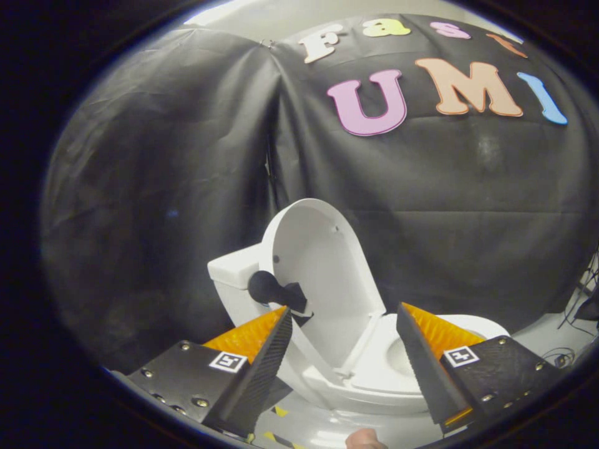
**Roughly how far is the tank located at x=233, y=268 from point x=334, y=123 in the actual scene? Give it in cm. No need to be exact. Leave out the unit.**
76

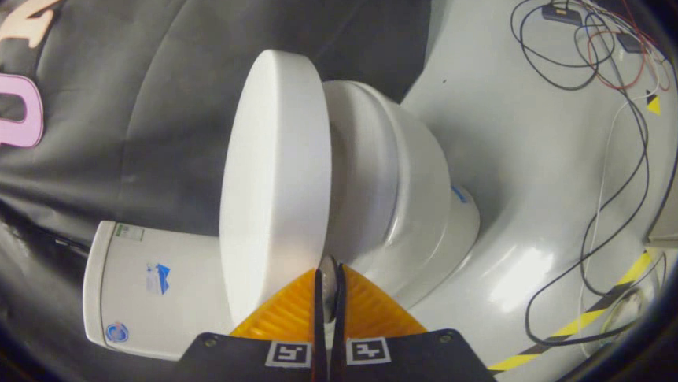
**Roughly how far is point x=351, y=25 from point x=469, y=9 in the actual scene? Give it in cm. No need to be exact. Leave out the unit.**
44

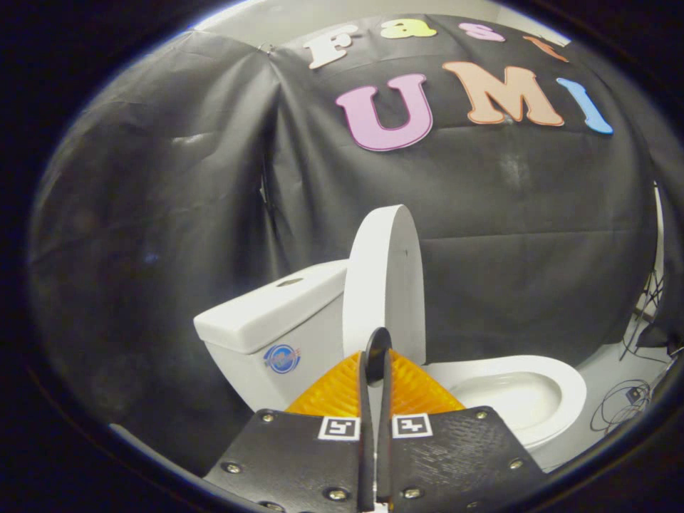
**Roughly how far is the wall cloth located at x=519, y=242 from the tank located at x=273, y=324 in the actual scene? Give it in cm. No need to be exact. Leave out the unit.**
67

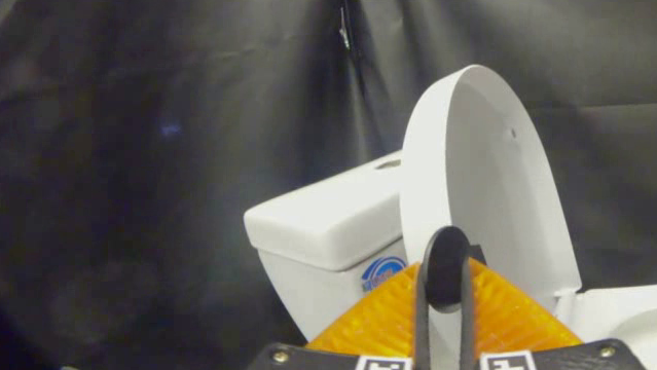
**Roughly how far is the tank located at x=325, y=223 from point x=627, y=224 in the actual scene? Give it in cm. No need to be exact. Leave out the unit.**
68

